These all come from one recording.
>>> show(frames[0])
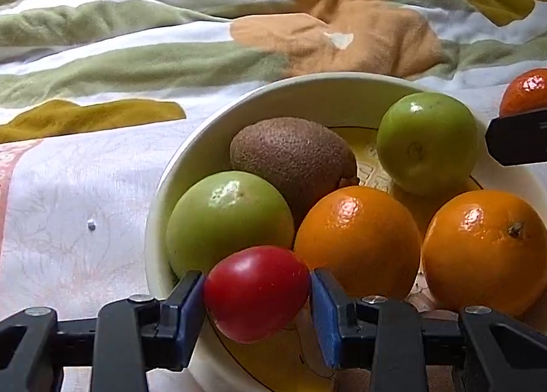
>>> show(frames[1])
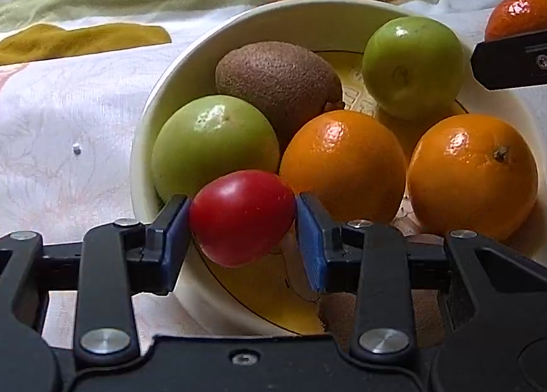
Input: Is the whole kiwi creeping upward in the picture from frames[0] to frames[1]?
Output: yes
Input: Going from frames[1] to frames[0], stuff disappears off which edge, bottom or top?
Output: bottom
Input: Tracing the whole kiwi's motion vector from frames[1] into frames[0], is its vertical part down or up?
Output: down
